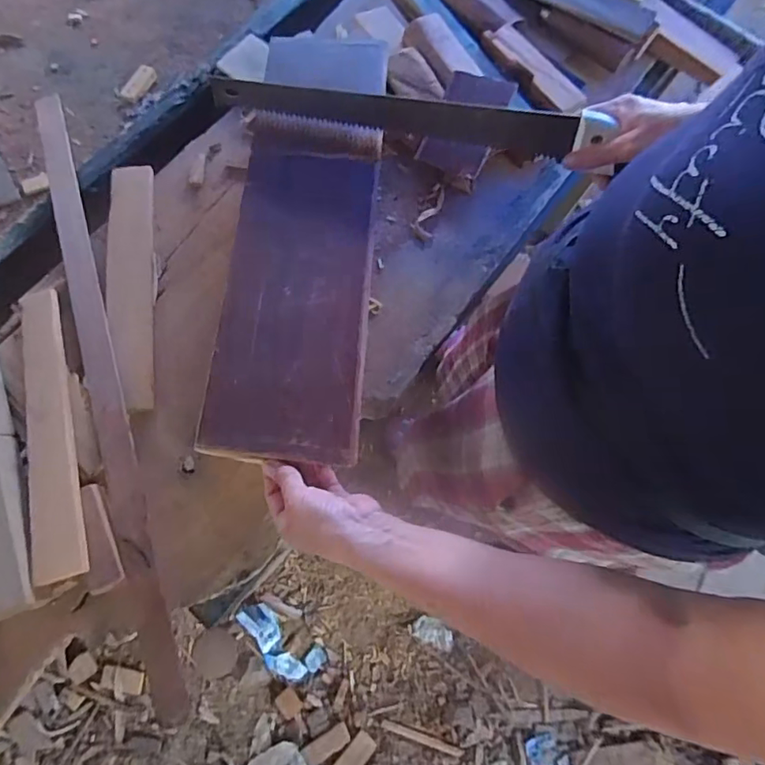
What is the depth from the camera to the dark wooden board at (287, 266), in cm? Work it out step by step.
Opposite edges: (328, 122), (276, 461)
True size across the view ≈ 34.3 cm
Apparent size = sqrt((328 - 276)^2 + (461 - 122)^2) = 343 px
Focal length ≈ 530 px
Depth = focal length * true size / apparent size = 530 * 34.3 / 343 = 53.0 cm
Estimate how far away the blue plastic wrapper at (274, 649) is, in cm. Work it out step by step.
Opposite edges: (237, 612), (320, 672)
True size across the view ≈ 21.5 cm
Apparent size = sqrt((320 - 237)^2 + (672 - 612)^2) = 102 px
Depth = focal length * true size / apparent size = 530 * 21.5 / 102 = 111.7 cm
